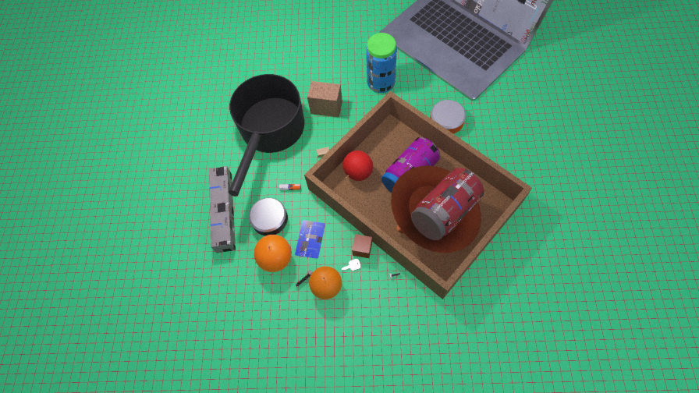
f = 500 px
**Question:** what is distance of the can at [448, 115] to the camera
Measure in centimeters.
**Answer:** Estimated at 120.7 centimetres.

**Question:** Which one is more in the foreground, the card at [310, 239] or point [459, 40]?
**Answer:** The card at [310, 239] is in front.

**Question:** What's the depth of the jar at [447, 203] in this frame? Measure in centimeters.
**Answer:** Estimated at 99.4 centimetres.

**Question:** Is the gap between the camera and the box at [221, 210] smaller than 70 centimetres?
**Answer:** no

**Question:** Measure the straight-line distance from the jar at [447, 203] to point [445, 130]. Measure in centimeters.
**Answer:** It comes to 22.5 centimetres.

**Question:** What's the z-distance of point [584, 111] from the camera? Measure in centimeters.
**Answer:** It's about 123.1 centimetres away.

**Question:** Would you say point [518, 217] lies more than 190 centimetres from where the camera is?
**Answer:** no

